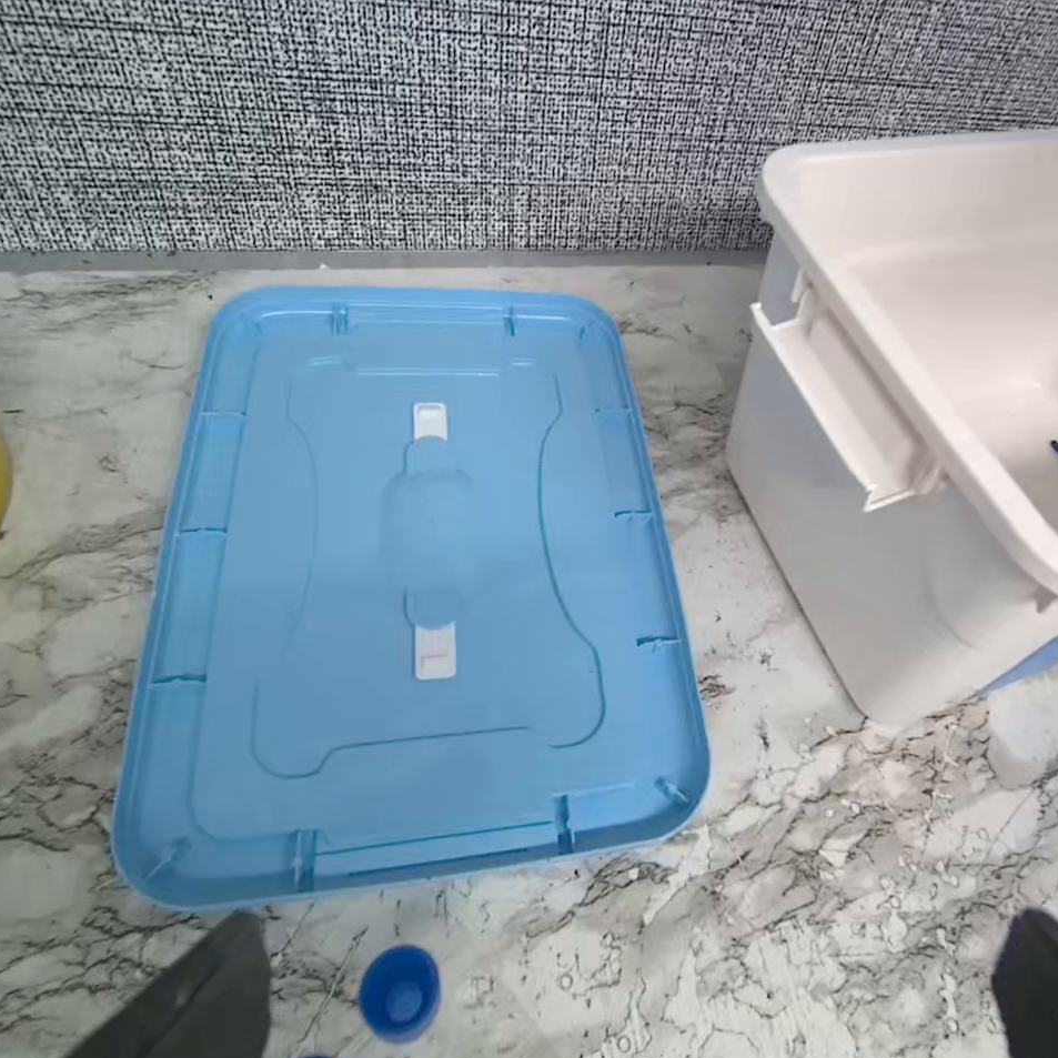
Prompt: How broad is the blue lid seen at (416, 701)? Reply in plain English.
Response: Approximately 9.9 in.

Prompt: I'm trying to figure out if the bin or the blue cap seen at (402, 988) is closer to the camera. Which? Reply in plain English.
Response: the blue cap

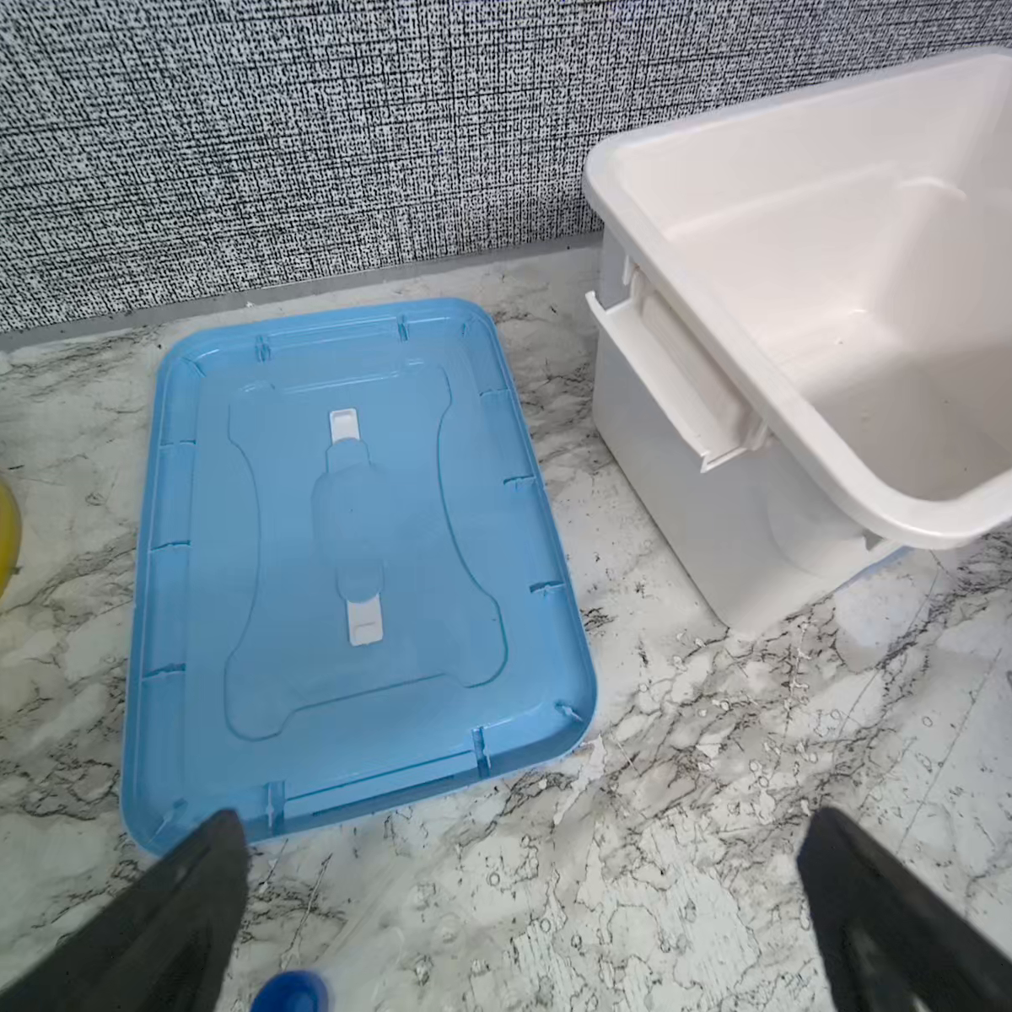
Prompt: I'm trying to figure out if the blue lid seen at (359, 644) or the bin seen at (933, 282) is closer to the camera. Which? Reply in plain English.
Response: the blue lid

